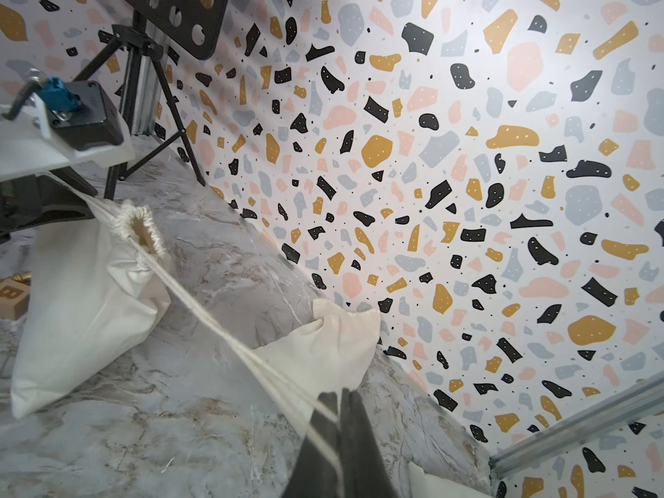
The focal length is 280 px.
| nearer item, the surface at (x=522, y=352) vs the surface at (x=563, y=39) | surface at (x=563, y=39) |
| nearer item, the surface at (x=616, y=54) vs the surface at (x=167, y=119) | surface at (x=616, y=54) |
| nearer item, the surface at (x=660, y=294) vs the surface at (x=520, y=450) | surface at (x=660, y=294) |
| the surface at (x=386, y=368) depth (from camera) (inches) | 24.4 |
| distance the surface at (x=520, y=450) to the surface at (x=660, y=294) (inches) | 15.0 |
